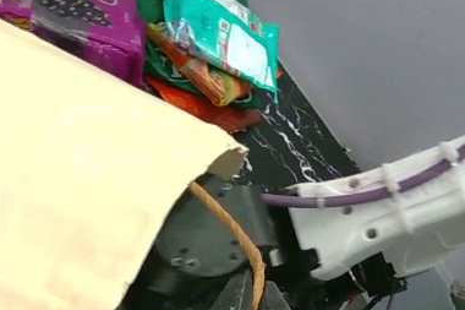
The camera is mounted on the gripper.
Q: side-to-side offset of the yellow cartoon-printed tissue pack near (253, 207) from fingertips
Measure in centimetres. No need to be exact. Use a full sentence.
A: No yellow cartoon-printed tissue pack in view, so I can't say.
